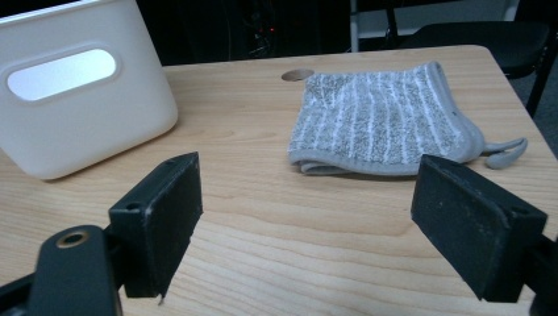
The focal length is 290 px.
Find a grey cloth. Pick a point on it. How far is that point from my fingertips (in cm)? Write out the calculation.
Where the fingertips would meet: at (301, 174), depth ≈ 11.2 cm
Grey cloth: at (380, 117), depth ≈ 23.9 cm
Ahead = object depth − fingertip depth = 23.9 − 11.2 = 12.7 cm
Right of the fingertips ≈ 7.7 cm
Down from the fingertips ≈ -4.0 cm
Straight-line distance = √(ahead² + right² + down²) = √(12.7² + 7.7² + (-4.0)²) = 15.4 cm
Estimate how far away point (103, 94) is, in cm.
28.2
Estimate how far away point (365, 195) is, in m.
0.208
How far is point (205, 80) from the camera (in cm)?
48.5
